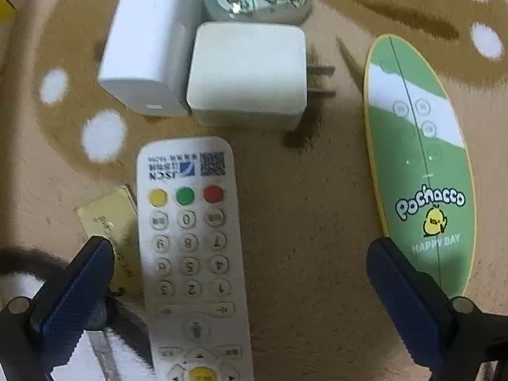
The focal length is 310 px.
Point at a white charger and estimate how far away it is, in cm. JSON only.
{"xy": [246, 74], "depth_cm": 12.9}
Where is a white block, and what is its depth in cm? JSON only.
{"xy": [148, 36], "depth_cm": 10.9}
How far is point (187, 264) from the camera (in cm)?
11.7
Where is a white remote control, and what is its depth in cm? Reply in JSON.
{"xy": [193, 285], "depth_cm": 11.4}
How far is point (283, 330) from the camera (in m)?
0.122
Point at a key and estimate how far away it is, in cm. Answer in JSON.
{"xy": [105, 363], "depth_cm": 11.9}
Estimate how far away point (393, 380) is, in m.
0.108
